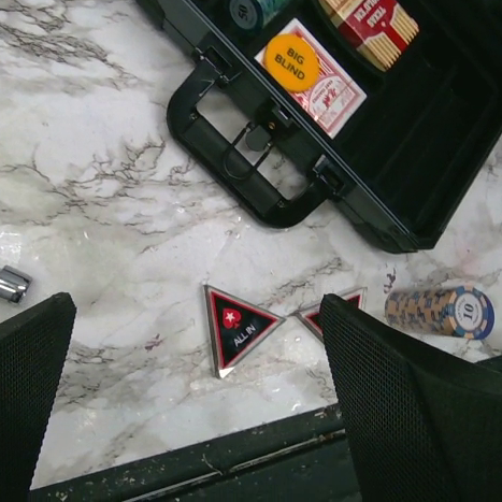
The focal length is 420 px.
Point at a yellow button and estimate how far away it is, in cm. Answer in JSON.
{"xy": [291, 61], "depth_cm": 33.7}
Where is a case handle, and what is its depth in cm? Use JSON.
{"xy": [194, 131], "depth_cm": 31.4}
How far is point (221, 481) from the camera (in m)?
0.308
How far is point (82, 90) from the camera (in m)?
0.309
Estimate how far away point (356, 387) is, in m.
0.113
